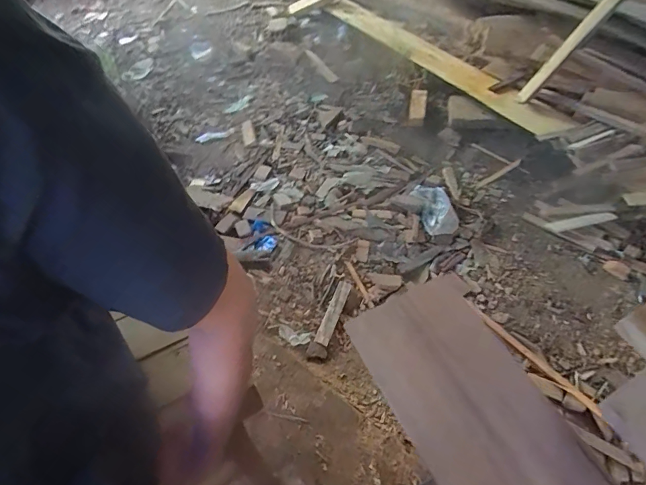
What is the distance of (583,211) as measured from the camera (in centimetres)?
139.0

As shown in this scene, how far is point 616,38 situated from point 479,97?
1.661 ft

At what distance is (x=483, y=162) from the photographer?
5.572ft

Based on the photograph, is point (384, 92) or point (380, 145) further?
point (384, 92)

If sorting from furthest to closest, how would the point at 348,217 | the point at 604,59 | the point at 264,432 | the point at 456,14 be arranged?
the point at 456,14 > the point at 604,59 > the point at 348,217 > the point at 264,432

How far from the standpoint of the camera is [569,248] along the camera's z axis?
1331 millimetres

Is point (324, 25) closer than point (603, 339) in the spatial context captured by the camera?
No

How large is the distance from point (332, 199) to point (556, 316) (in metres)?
0.79

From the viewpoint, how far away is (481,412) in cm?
33.7

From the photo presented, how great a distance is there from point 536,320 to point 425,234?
415 millimetres

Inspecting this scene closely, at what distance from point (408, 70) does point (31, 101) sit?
209.1cm

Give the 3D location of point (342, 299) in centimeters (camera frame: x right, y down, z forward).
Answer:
(5.7, 17.0, 121.9)

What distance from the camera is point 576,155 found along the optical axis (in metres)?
1.47

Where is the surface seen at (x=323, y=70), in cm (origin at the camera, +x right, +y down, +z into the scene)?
(0.2, -92.1, 220.5)

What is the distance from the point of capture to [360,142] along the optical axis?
5.596 ft

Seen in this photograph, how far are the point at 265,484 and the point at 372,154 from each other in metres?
1.20

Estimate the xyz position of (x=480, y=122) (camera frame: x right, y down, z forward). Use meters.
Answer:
(0.657, -0.500, 1.720)

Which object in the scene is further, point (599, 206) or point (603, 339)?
point (599, 206)

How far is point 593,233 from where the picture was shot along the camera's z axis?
4.414 ft

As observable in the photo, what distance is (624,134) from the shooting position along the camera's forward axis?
1444 millimetres

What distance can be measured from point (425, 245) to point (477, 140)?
639mm

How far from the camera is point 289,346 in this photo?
110.8 centimetres

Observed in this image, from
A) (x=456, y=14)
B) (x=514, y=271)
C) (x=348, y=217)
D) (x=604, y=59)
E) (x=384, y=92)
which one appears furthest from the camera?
(x=456, y=14)
